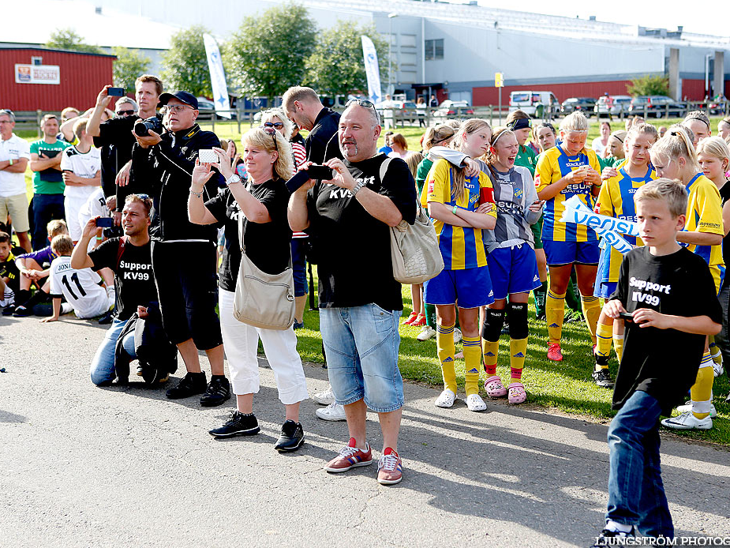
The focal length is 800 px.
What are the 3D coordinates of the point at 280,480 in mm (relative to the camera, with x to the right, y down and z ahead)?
(-500, 1222, 4715)

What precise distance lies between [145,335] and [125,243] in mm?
814

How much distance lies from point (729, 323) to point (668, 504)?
2.23 m

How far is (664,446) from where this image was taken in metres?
5.16

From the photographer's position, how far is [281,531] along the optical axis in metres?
4.05

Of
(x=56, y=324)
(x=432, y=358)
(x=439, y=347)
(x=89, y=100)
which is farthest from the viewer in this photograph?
(x=89, y=100)

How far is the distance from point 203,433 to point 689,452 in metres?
3.22

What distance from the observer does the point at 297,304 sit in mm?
8072

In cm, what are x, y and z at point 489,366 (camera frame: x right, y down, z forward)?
(100, 74, 637)

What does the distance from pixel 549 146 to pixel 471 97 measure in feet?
207

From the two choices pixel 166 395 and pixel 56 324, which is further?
pixel 56 324

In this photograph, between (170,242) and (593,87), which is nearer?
(170,242)

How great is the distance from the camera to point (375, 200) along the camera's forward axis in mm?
4352

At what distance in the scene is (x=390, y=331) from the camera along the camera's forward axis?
4652mm

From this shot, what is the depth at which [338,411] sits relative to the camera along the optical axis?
19.3ft

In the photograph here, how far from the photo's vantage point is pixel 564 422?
5.69m

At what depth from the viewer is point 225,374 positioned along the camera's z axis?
6.77 metres

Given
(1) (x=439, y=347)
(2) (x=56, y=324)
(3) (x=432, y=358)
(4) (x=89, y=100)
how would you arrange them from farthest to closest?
1. (4) (x=89, y=100)
2. (2) (x=56, y=324)
3. (3) (x=432, y=358)
4. (1) (x=439, y=347)

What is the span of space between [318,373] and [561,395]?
2141 mm

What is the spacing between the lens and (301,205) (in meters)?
4.74

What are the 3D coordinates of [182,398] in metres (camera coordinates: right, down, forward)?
(-1.47, 1.00, 6.42)

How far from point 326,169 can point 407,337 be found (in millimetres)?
4043

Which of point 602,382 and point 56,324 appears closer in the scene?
point 602,382
